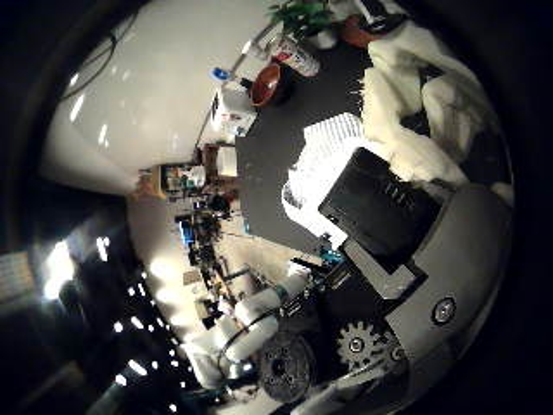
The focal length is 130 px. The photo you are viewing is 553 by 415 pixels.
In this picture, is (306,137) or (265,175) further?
(265,175)

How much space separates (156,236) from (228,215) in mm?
4264

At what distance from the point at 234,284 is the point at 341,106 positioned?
516.2cm

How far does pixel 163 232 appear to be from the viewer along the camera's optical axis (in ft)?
14.93

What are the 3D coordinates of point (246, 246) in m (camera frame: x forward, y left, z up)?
(2.778, 0.622, -0.917)

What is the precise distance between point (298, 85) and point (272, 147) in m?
0.27

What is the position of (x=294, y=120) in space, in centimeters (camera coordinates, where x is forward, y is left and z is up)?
(42.0, -7.2, 30.5)

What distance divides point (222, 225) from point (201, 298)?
414.2 cm

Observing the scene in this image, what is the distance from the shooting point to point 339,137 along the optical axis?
0.25 metres

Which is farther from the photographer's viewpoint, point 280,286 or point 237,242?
point 237,242

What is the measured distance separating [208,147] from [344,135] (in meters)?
1.48

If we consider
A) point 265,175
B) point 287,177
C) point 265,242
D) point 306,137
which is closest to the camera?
point 306,137

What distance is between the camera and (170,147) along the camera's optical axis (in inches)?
49.62

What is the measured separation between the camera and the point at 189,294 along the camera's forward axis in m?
4.77

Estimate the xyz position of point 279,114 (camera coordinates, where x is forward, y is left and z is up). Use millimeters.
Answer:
(474, -19, 369)

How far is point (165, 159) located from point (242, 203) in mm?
1775

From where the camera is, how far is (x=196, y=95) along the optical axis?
62.9 cm

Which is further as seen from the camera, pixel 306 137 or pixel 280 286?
pixel 280 286

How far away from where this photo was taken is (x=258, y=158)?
0.62m

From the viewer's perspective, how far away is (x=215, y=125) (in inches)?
22.67

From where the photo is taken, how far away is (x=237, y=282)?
3.75 meters

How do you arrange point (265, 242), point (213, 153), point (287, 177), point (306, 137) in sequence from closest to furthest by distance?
point (306, 137)
point (287, 177)
point (213, 153)
point (265, 242)

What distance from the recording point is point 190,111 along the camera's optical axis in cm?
78.0
